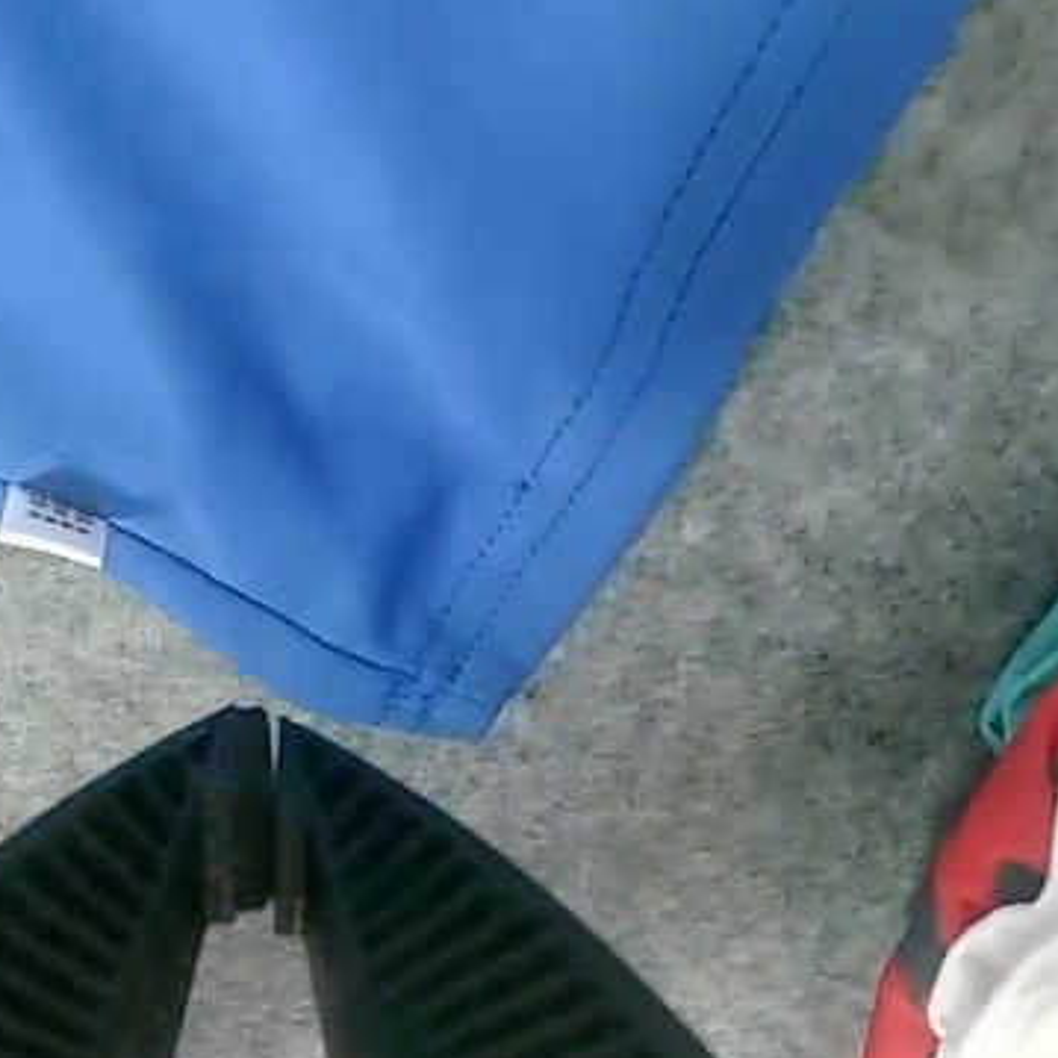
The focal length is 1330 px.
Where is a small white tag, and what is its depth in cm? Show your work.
Location: (42, 526)
Edges: (4, 513), (107, 541)
Span in pixels = √((107 − 4)² + (541 − 513)²) = 107 px
Real span ≈ 1.6 cm
Distance from the camera = focal length × real span / span in pixels = 1330 × 1.6 / 107 = 19.9 cm
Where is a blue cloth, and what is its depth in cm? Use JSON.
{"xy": [337, 216], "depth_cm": 17.8}
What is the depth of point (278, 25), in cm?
16.7
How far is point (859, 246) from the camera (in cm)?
17.6
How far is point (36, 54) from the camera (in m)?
0.171
